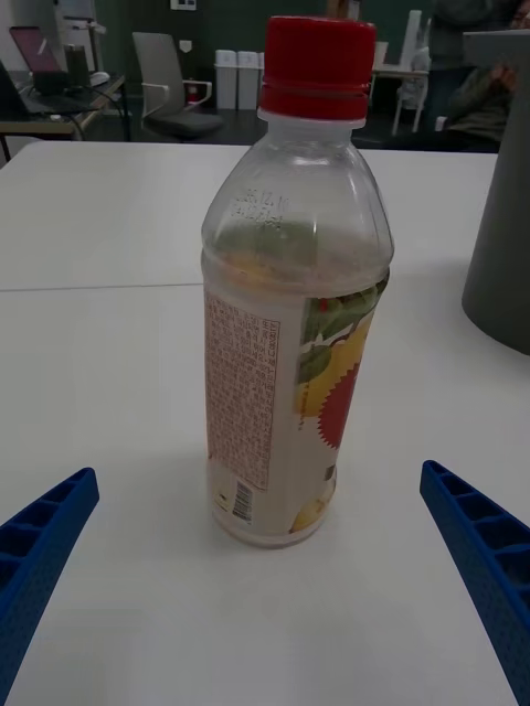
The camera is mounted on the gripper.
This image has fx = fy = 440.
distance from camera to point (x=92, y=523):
8.9 inches.
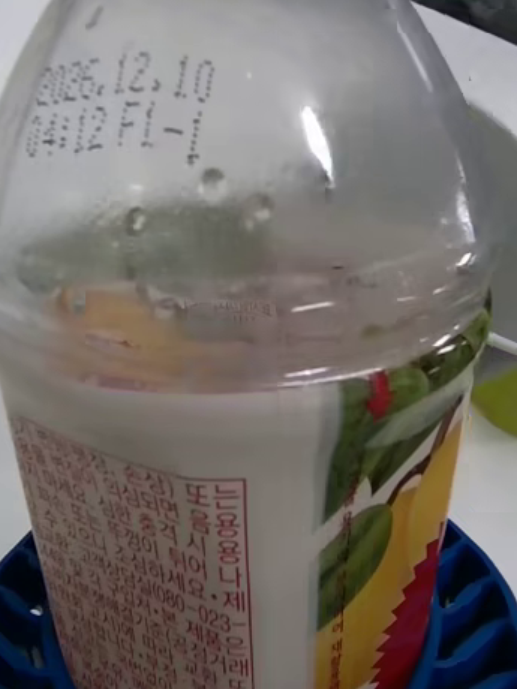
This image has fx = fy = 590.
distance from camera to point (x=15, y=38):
21.3 inches.
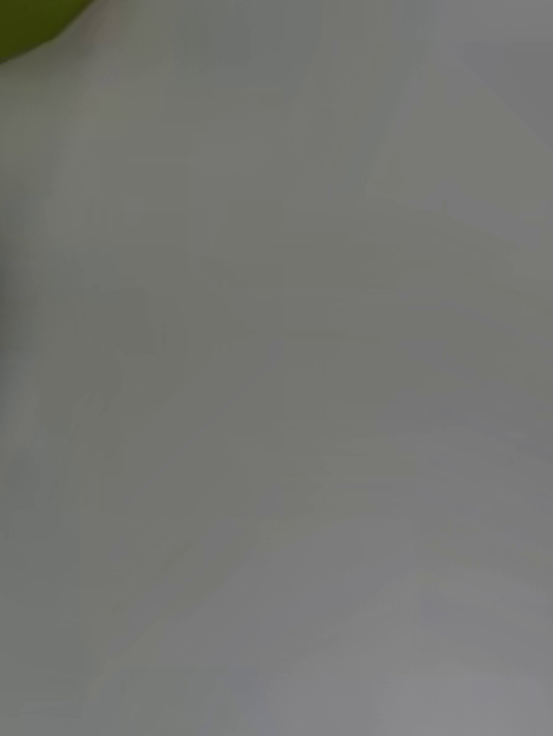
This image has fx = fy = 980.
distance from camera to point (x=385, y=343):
15.6 inches.
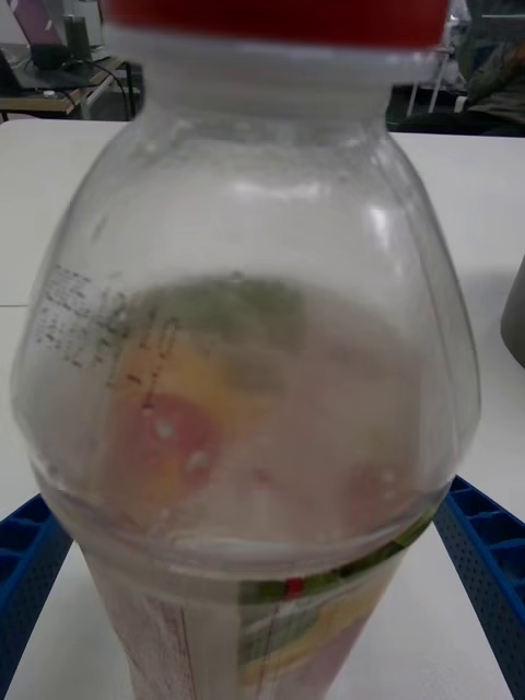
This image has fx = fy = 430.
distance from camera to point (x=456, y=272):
16.0 inches.
